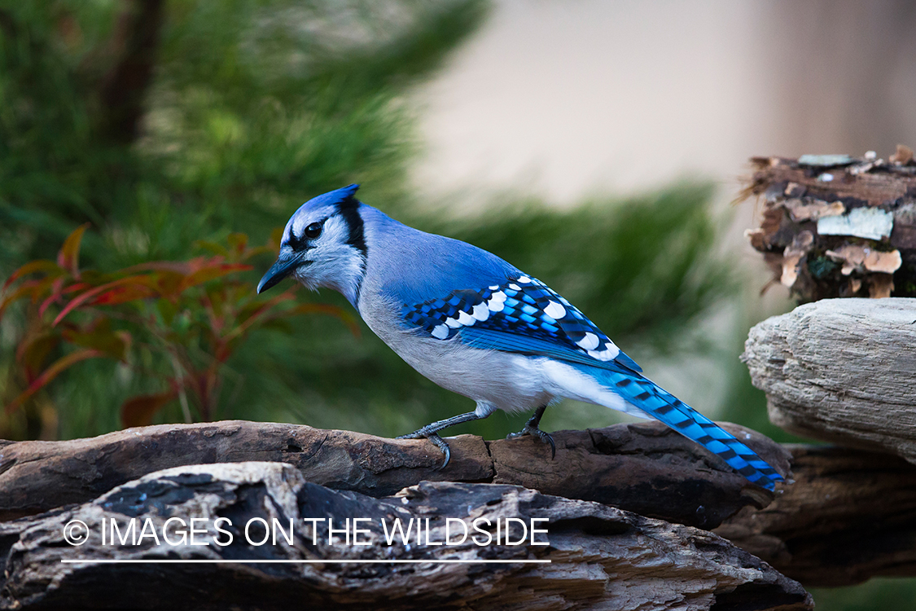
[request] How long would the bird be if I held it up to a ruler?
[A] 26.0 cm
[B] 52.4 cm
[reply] [A]
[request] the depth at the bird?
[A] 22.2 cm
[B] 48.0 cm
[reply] [B]
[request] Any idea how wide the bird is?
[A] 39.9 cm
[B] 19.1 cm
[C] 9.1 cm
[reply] [C]
